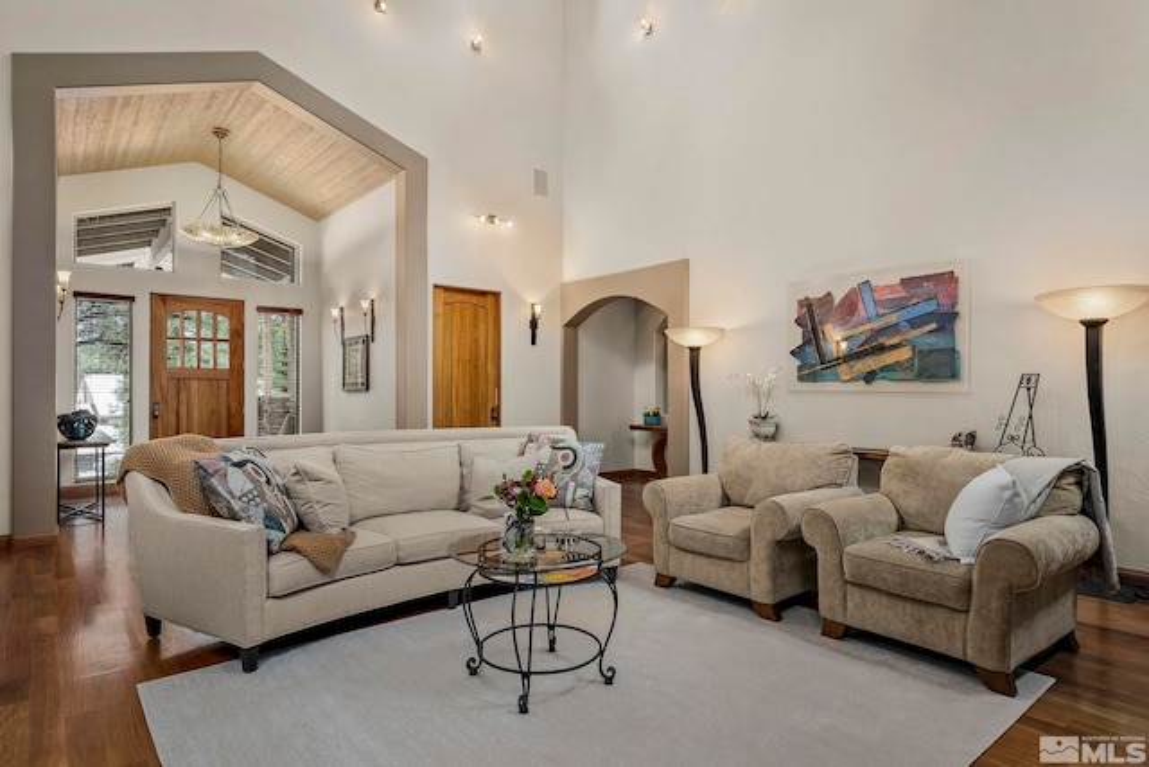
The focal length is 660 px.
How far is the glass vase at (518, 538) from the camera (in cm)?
264.1
